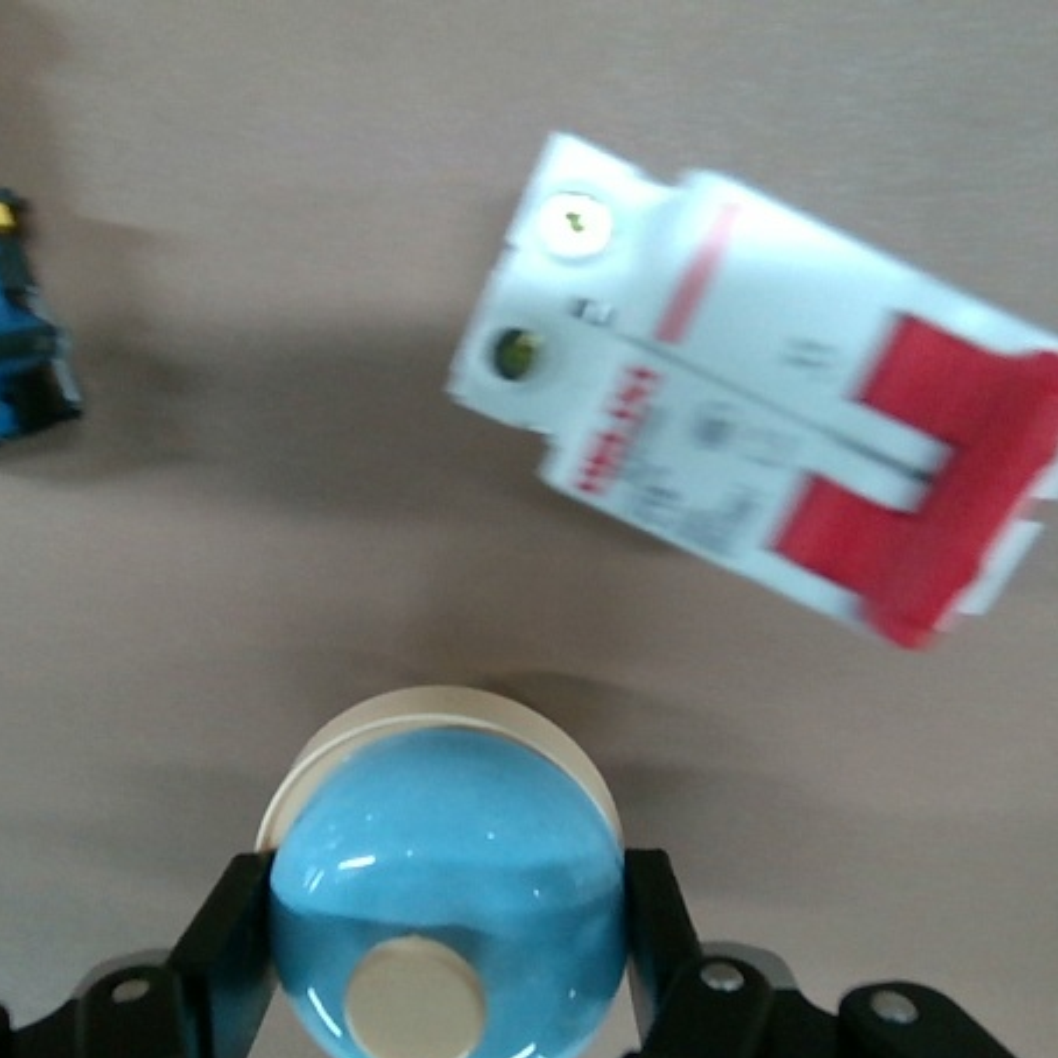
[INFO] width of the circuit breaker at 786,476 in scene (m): 0.035
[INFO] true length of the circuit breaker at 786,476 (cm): 6.7
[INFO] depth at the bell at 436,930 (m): 0.125
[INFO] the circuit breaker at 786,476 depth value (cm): 9.4
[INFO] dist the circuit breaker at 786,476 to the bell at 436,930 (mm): 78
